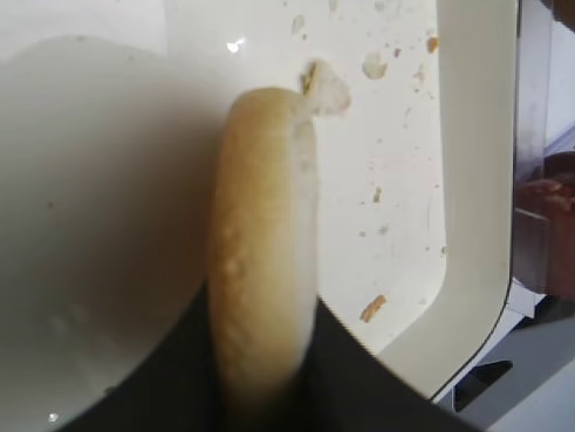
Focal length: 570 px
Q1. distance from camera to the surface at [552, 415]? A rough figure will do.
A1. Approximately 42 cm.

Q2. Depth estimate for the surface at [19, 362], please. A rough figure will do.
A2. 13 cm from the camera.

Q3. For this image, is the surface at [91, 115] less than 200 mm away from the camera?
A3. yes

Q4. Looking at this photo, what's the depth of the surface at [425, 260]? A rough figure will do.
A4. The camera is 24 cm from the surface at [425, 260].

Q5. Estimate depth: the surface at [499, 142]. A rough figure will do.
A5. It's roughly 21 cm from the lens.

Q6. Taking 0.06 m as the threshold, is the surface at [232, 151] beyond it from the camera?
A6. yes

